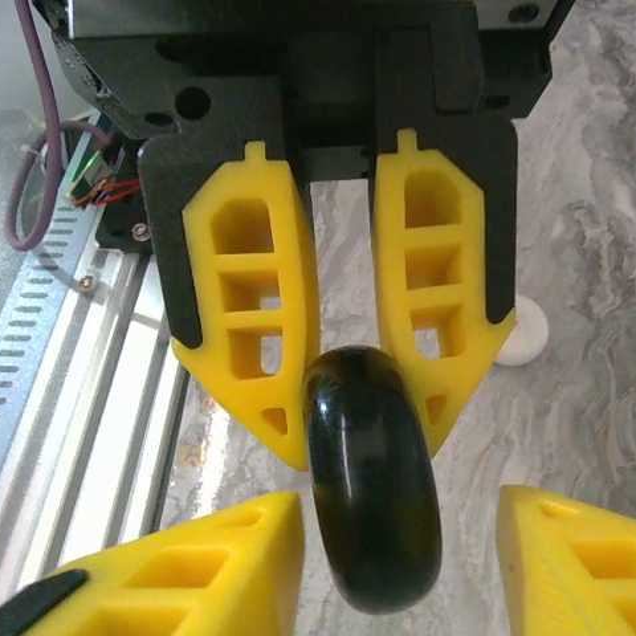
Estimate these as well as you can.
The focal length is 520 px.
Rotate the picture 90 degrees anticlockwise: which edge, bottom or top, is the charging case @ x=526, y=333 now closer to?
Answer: Top
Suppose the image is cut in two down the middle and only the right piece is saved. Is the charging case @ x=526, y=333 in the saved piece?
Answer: Yes
